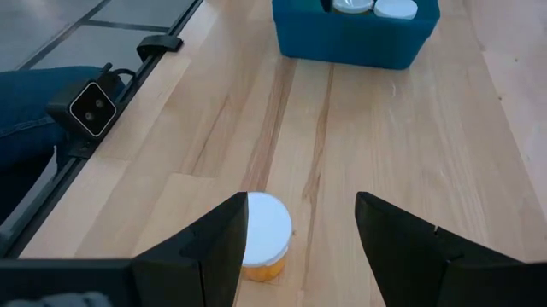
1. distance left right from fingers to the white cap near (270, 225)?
0.013 m to the left
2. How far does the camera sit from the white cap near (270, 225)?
0.164 m
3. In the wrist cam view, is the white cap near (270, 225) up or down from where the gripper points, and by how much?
0.041 m down
